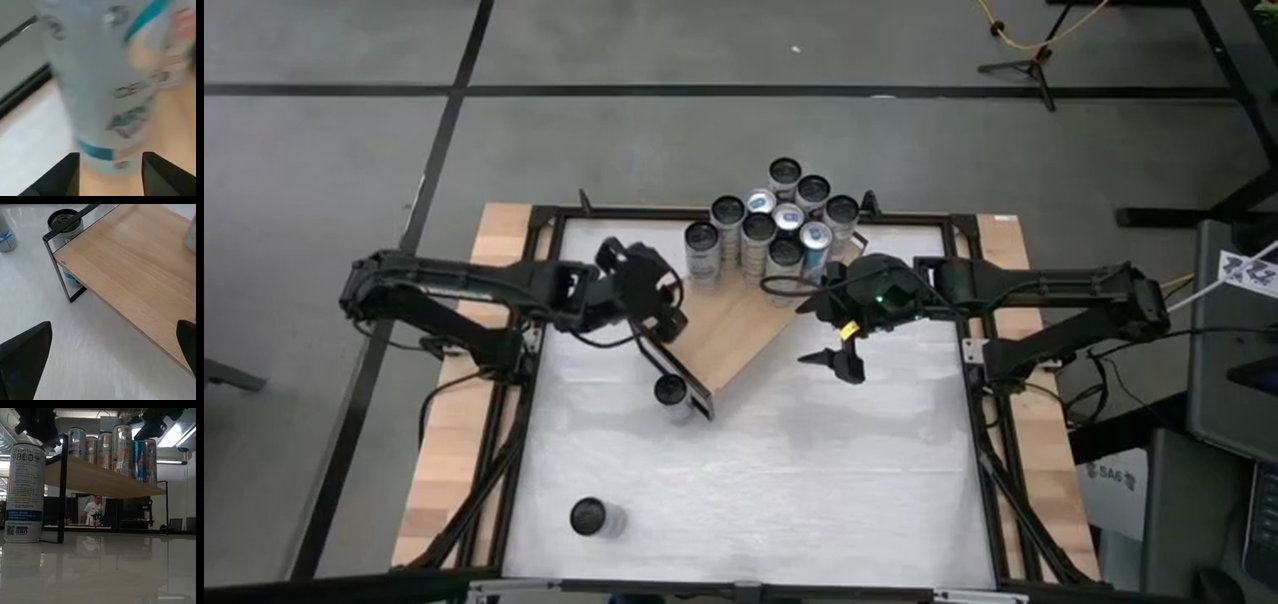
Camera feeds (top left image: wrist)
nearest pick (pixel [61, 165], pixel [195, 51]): pixel [61, 165]
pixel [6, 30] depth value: 195.5 centimetres
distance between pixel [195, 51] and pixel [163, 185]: 18.9 centimetres
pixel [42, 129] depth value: 40.7 centimetres
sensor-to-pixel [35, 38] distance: 185.1 centimetres
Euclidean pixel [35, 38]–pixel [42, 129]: 155.4 centimetres
